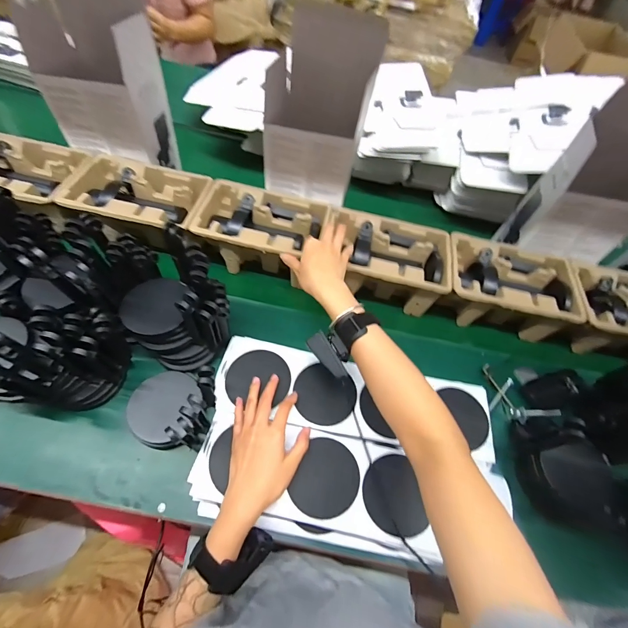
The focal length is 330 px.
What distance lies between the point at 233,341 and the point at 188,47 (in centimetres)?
132.3

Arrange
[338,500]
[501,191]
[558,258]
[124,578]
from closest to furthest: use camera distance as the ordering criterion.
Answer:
[338,500], [558,258], [501,191], [124,578]

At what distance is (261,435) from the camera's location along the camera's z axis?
15.96 inches

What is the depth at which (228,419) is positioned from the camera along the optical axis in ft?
1.483

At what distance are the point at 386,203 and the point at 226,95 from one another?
0.476 meters

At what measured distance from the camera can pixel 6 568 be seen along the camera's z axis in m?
0.880

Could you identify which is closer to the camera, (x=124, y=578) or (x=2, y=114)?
(x=124, y=578)

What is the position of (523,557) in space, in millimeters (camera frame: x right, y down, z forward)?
(161, 187, 252)

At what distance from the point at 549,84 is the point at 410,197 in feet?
1.574

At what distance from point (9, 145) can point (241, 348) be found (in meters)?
0.585

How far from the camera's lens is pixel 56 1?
0.518 m

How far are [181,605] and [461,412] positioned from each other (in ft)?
1.388

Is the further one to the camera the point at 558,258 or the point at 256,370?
the point at 558,258

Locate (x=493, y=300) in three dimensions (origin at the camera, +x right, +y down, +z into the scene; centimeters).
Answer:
(29.4, -2.1, 53.6)

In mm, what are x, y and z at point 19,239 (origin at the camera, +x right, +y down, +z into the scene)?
(-413, -105, 459)

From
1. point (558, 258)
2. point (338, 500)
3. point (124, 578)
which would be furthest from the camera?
point (124, 578)

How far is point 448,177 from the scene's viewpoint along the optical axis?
78.9cm

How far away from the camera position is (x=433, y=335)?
65.4 cm

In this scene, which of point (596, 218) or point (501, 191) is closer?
point (596, 218)

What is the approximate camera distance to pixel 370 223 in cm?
60.5

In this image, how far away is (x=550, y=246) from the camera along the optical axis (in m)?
0.593

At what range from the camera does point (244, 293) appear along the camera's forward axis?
65.0 cm

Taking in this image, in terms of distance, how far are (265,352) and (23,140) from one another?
61.4 centimetres
